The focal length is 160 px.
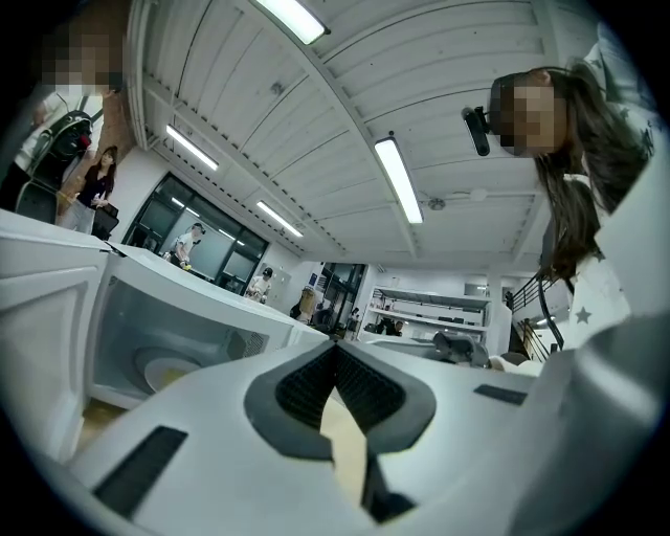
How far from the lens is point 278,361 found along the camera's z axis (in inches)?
2.91

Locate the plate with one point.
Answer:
(169,370)

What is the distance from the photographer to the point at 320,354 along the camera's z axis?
88 millimetres

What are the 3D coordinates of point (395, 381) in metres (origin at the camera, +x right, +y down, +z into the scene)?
(0.026, 0.051, 0.059)

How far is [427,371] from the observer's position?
6.4 centimetres

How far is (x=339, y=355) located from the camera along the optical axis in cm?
9.8

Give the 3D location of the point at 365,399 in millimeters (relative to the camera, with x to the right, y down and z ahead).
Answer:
(17, 74, 72)

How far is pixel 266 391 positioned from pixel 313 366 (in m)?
0.035

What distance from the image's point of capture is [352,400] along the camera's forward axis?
3.27 inches

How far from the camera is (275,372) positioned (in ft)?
0.211

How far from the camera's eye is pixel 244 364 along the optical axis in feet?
0.213

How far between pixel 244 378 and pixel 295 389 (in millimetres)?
27

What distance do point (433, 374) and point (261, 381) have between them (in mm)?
80

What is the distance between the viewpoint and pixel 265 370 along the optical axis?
65 mm

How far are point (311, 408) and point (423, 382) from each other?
6.8 cm
